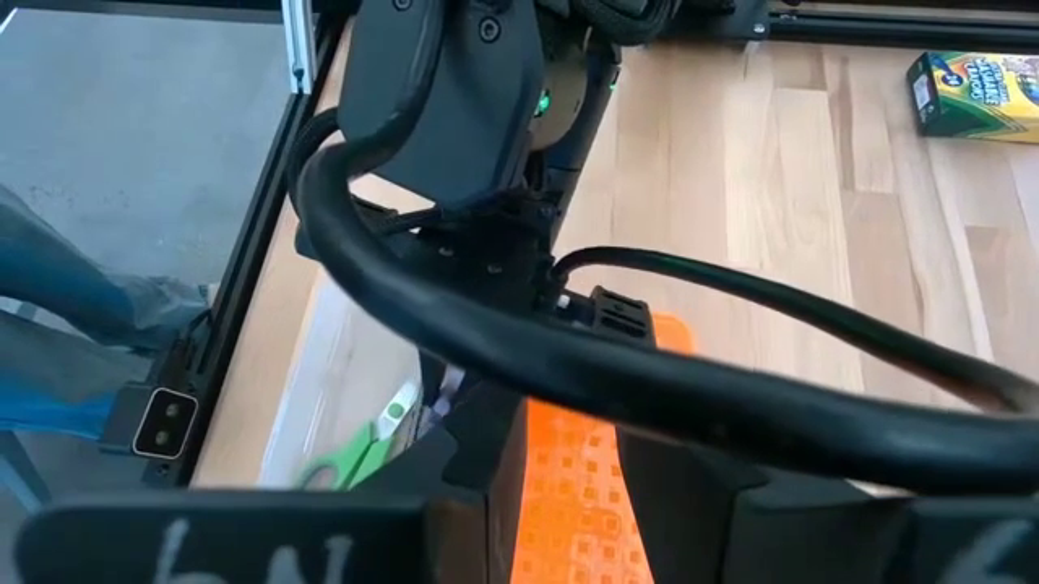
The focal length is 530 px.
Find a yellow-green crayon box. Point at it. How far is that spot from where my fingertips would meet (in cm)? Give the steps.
Where the fingertips would meet: at (569, 381), depth ≈ 10.9 cm
Yellow-green crayon box: at (979, 91), depth ≈ 44.1 cm
Forward = object depth − fingertip depth = 44.1 − 10.9 = 33.2 cm
Right of the fingertips ≈ 37.8 cm
Down from the fingertips ≈ -18.7 cm
Straight-line distance = √(forward² + right² + down²) = √(33.2² + 37.8² + (-18.7)²) = 53.7 cm
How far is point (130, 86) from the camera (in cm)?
159.1
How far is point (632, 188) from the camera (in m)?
0.45
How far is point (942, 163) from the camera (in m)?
0.45
